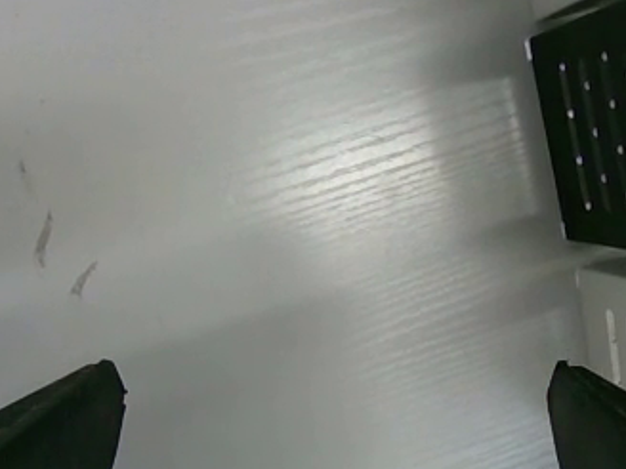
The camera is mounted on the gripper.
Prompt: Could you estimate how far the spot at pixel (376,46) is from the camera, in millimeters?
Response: Seen from the camera, the spot at pixel (376,46) lies at a depth of 258 mm.

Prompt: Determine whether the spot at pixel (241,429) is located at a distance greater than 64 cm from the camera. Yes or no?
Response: no

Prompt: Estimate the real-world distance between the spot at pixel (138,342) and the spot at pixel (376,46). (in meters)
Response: The straight-line distance between the spot at pixel (138,342) and the spot at pixel (376,46) is 0.128 m.

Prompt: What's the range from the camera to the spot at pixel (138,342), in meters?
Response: The spot at pixel (138,342) lies at roughly 0.251 m from the camera.

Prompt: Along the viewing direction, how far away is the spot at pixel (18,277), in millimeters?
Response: The spot at pixel (18,277) has a depth from the camera of 244 mm.

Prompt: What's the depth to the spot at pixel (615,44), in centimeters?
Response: Along the camera's viewing axis, the spot at pixel (615,44) is 21.2 cm out.

